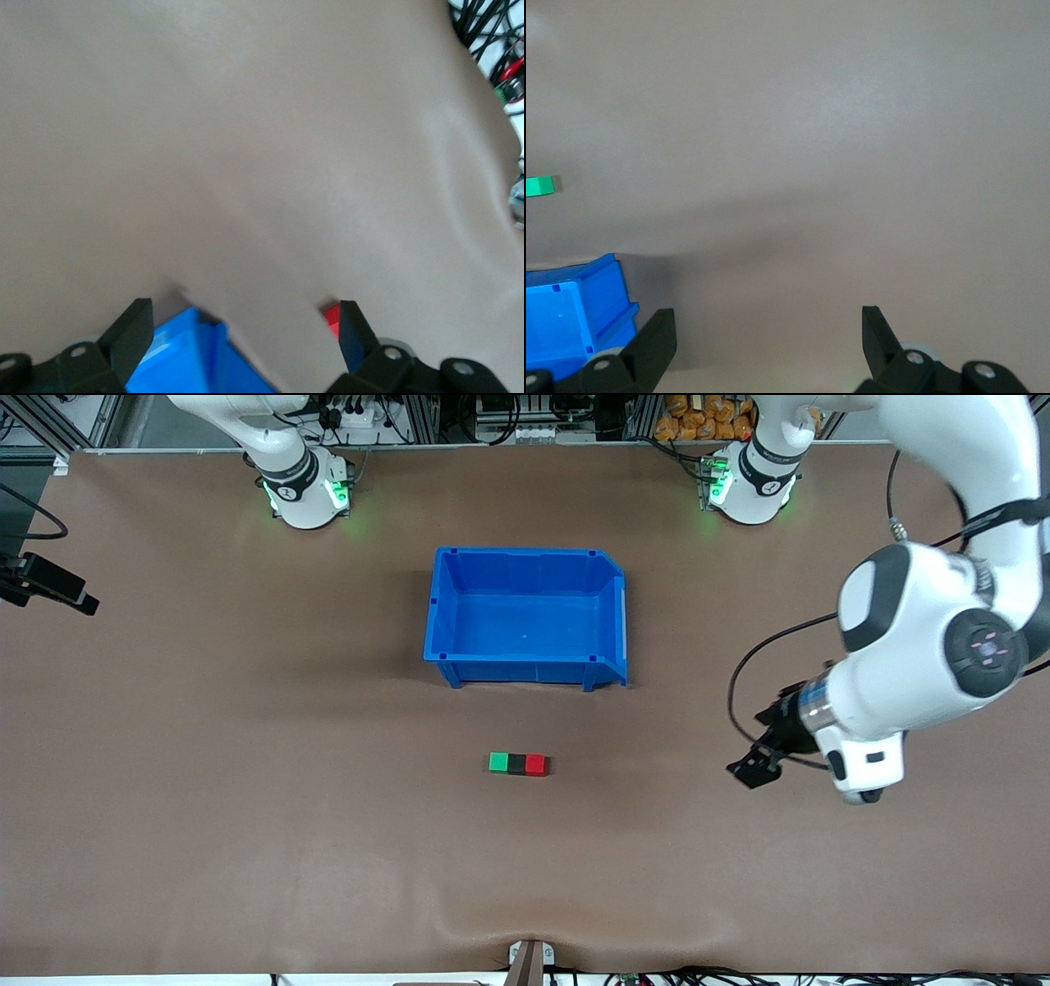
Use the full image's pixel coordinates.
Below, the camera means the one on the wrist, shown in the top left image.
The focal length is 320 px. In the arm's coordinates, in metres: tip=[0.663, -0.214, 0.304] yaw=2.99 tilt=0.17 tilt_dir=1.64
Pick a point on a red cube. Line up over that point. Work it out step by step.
Red cube: at (329, 317)
Going straight down, the gripper lands at: (248, 190)
Gap right in the picture ≈ 0.126 m
Gap up in the picture ≈ -0.223 m
Picture right, in the arm's axes = (cos(yaw), sin(yaw)) = (cos(2.99), sin(2.99)) = (-0.989, 0.151)
Picture up, in the arm's axes = (-sin(yaw), cos(yaw)) = (-0.151, -0.989)
Move = gap right × picture right + gap up × picture up = 0.126 × (-0.989, 0.151) + (-0.223) × (-0.151, -0.989) = (-0.091, 0.240) m
New position = tip + move = (0.663, -0.214) + (-0.091, 0.240) = (0.572, 0.026) m
Distance to move = √((-0.091)² + 0.240²) = 0.257 m
Lined up to begin with (within 0.02 m)? 0.257 ≥ 0.02, so no
